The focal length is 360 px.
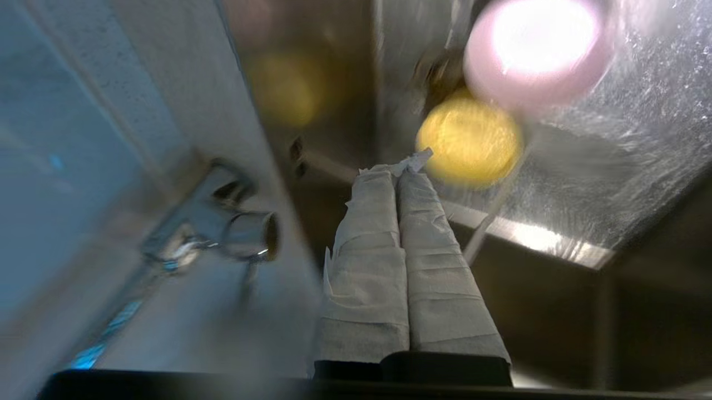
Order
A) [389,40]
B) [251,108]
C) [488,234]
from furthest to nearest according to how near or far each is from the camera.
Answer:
1. [488,234]
2. [389,40]
3. [251,108]

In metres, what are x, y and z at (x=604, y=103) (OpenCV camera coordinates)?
(0.251, -0.099, 0.363)

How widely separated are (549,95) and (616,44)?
0.07 meters

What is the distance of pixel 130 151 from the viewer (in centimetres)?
33.1

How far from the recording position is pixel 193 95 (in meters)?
0.31

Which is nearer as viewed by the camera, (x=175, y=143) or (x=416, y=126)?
(x=175, y=143)

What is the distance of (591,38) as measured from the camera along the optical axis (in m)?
0.33

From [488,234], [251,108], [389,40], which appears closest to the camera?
[251,108]

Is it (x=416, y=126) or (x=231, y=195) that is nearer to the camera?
(x=231, y=195)

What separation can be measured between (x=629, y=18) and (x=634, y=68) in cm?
4.7

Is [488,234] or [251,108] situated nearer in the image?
[251,108]

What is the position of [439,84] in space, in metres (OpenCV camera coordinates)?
(0.096, -0.137, 0.421)

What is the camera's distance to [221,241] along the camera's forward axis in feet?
1.08

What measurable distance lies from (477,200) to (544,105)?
188 millimetres

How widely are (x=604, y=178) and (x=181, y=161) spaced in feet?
1.57

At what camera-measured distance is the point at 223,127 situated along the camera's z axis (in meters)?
0.32

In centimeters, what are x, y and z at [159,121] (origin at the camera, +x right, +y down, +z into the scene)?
(-19.0, -7.6, 34.4)

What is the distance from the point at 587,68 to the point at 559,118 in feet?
0.21

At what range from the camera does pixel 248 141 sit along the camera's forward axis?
325 millimetres

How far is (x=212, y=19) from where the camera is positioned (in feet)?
0.78

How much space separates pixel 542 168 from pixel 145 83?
0.45m

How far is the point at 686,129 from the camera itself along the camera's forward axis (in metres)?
0.34

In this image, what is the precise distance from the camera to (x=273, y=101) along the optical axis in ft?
1.05
